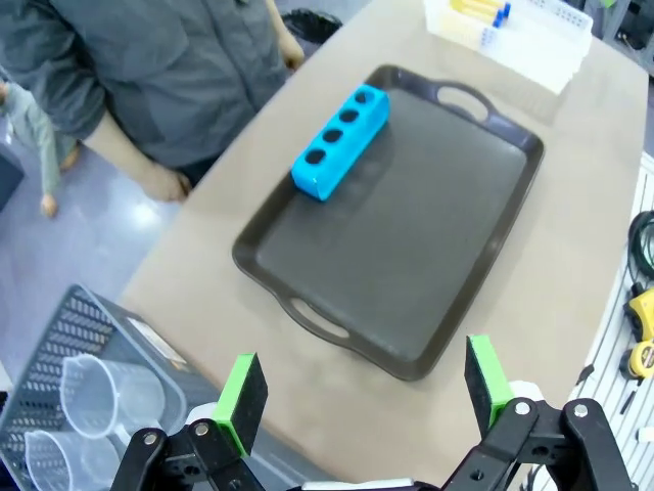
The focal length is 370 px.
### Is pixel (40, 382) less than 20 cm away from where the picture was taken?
nope

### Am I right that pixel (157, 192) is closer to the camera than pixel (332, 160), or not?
nope

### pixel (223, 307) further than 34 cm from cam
yep

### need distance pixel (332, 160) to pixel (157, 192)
about 38.8 cm

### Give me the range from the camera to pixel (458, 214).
about 46.7 cm

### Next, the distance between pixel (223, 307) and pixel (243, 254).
about 7.6 cm

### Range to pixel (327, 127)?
about 46.7 cm

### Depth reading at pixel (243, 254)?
about 47.1 cm

